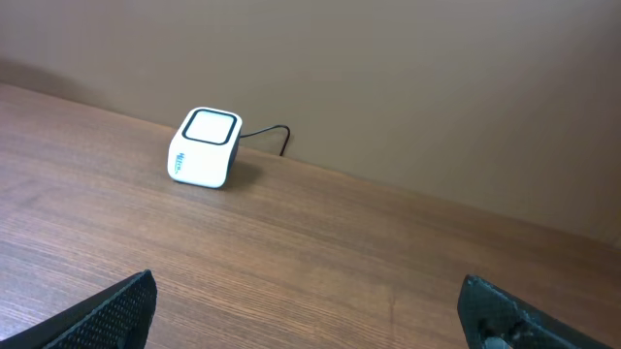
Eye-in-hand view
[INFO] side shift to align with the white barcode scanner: Left by 155mm
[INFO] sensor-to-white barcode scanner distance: 472mm
